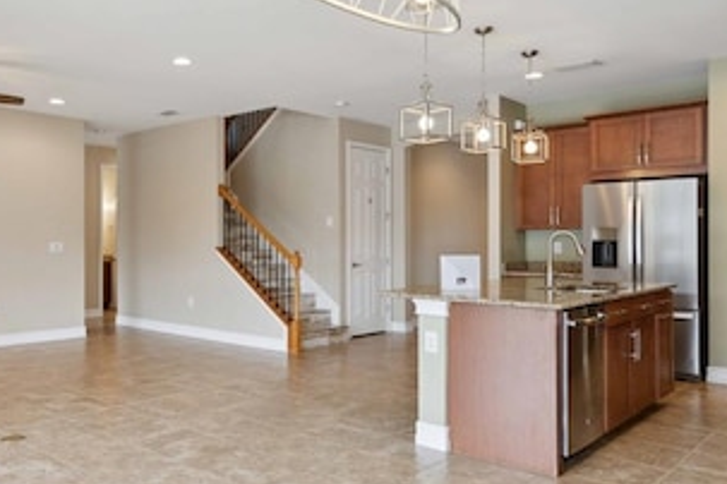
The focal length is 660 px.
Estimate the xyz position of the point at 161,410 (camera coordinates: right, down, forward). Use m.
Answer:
(-1.53, 1.27, 4.79)

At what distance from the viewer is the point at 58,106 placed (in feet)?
23.8

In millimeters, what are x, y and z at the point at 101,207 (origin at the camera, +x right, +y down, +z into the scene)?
(-4416, -583, 10526)

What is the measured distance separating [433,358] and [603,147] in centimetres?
376

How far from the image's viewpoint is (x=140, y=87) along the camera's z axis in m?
6.47

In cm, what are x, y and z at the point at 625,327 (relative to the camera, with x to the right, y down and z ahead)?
(166, 56, 482)

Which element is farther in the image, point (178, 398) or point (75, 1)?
point (178, 398)

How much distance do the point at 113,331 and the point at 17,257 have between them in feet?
5.97

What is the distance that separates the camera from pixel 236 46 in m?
5.24

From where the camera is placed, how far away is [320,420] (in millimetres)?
4764

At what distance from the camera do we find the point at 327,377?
6277 millimetres

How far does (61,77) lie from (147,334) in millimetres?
3877

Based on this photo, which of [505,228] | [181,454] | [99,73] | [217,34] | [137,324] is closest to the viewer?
[181,454]

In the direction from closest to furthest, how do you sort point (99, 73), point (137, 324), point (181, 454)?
point (181, 454)
point (99, 73)
point (137, 324)

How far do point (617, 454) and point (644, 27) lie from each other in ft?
9.91

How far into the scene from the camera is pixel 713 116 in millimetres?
6435

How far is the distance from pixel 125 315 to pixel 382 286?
375 centimetres

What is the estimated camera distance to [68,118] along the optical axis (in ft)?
25.9

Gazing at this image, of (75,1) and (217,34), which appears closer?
(75,1)

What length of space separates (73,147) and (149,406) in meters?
4.46

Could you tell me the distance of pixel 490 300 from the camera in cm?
404

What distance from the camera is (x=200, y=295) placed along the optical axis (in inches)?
335

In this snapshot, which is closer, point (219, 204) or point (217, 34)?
point (217, 34)
